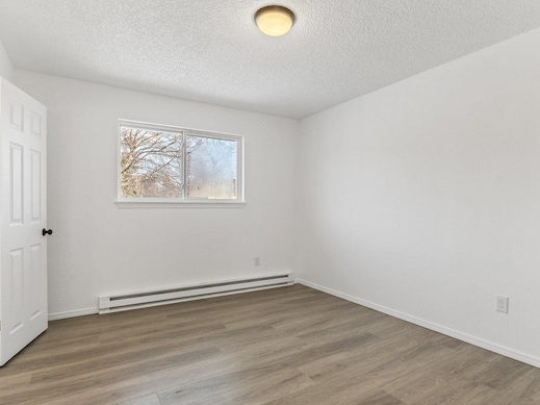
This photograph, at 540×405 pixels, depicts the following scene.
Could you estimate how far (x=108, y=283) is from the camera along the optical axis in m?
3.46

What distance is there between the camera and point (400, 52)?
104 inches

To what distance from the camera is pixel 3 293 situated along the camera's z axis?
2.32 meters

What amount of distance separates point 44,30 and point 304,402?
126 inches

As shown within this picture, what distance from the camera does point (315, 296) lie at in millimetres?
3989

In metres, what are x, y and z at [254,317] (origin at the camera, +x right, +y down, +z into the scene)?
(-0.16, 1.21, 3.24)

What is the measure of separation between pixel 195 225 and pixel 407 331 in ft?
8.81

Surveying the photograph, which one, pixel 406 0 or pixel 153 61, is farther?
pixel 153 61

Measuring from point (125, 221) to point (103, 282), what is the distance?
70 cm

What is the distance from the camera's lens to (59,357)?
93.9 inches

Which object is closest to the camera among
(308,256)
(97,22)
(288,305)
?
(97,22)

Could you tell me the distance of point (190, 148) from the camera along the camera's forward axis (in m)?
4.06

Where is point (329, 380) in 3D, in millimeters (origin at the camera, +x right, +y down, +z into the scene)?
(397, 1183, 2009)

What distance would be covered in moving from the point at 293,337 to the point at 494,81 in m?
2.73

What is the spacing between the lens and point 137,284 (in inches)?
142

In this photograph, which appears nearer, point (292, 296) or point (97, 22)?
point (97, 22)

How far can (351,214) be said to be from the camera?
3.83 metres

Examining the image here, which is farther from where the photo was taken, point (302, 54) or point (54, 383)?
point (302, 54)

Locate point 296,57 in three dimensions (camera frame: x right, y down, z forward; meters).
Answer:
(0.24, -1.29, 2.78)

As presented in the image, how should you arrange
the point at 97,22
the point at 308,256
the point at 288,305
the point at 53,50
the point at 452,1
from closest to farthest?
the point at 452,1
the point at 97,22
the point at 53,50
the point at 288,305
the point at 308,256

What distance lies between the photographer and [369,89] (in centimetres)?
350

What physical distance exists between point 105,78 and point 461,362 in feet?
13.6

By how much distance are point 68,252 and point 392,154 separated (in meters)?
3.59
